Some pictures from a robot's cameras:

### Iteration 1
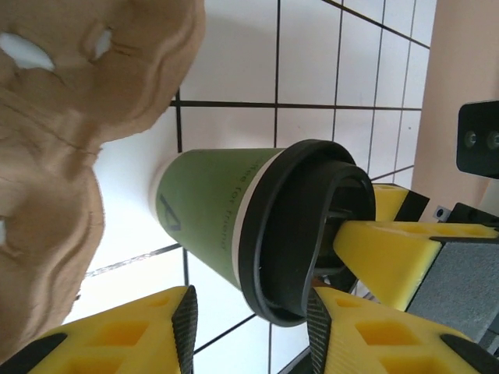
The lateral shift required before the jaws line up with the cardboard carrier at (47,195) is 3.8 inches to the left.
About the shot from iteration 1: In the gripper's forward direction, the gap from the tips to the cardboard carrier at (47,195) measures 2.3 inches.

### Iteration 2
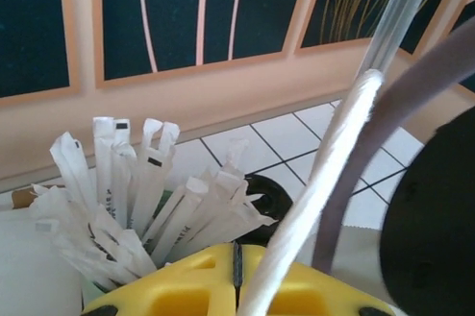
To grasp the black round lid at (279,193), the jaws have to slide right.
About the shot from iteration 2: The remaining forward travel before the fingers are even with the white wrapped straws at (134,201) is 6.5 inches.
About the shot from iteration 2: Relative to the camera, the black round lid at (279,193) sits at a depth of 15.4 inches.
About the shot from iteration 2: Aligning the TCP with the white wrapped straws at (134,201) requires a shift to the left.
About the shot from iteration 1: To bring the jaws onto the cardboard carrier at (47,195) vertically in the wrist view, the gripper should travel 0.2 inches up.
